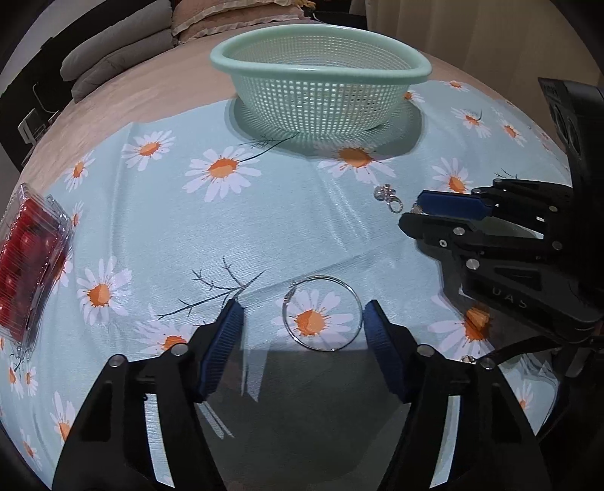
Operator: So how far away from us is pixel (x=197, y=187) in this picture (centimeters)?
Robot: I'd say 15.5 centimeters.
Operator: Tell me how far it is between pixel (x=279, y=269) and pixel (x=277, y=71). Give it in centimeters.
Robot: 12.1 centimeters
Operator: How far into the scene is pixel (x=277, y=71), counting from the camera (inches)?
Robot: Close to 4.5 inches.
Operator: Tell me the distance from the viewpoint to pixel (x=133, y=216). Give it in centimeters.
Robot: 14.2 centimeters from the camera.
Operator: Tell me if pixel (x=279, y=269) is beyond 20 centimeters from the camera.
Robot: nope
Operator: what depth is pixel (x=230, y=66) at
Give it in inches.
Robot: Approximately 4.8 inches.
